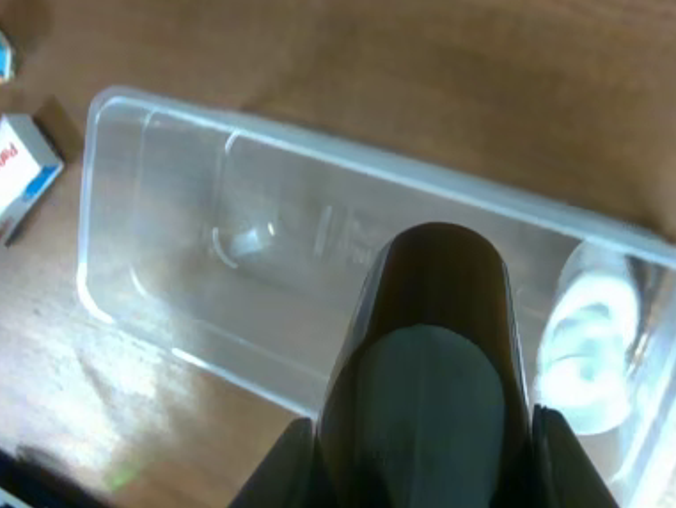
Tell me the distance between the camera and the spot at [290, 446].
About 8.2 cm from the camera.
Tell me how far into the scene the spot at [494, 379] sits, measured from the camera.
Roughly 8.5 cm from the viewpoint.
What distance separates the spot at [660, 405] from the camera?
Maybe 30.7 cm.
